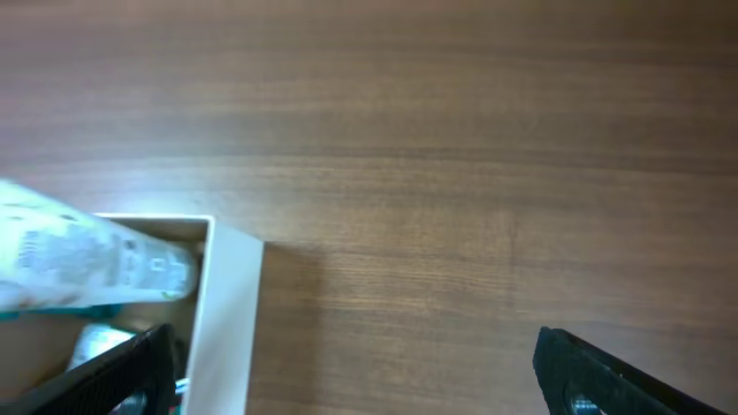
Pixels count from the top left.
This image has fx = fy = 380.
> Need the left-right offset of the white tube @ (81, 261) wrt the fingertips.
Left: 6.9 inches
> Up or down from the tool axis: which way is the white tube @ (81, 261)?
Down
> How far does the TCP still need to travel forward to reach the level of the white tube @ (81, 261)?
4.7 inches
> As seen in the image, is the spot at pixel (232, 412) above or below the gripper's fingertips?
Below
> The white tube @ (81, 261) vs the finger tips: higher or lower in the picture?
Higher
